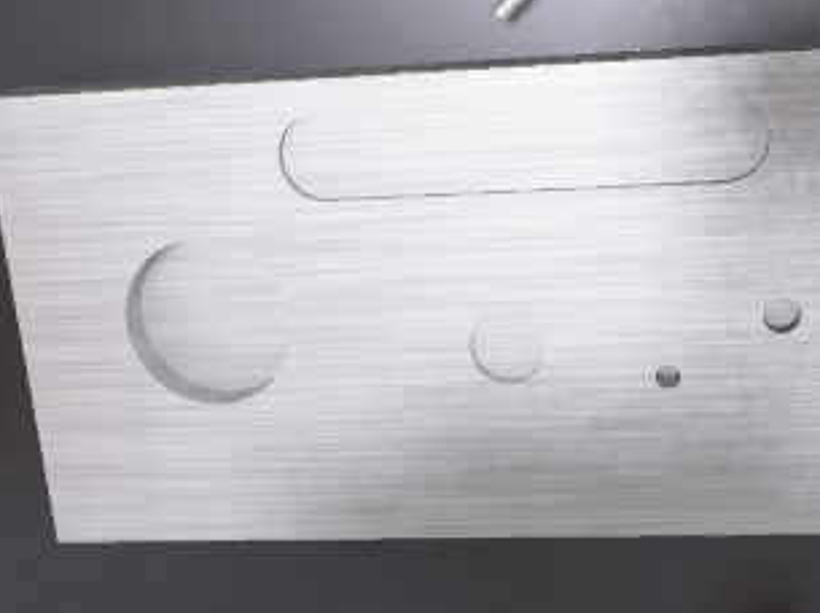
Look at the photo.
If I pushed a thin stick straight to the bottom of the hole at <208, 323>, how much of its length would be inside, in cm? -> 1
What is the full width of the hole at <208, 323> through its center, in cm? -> 4
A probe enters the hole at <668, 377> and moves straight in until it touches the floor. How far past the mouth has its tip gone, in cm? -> 1
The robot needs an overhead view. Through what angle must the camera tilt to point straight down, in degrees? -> 19
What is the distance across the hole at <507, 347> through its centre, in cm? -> 2
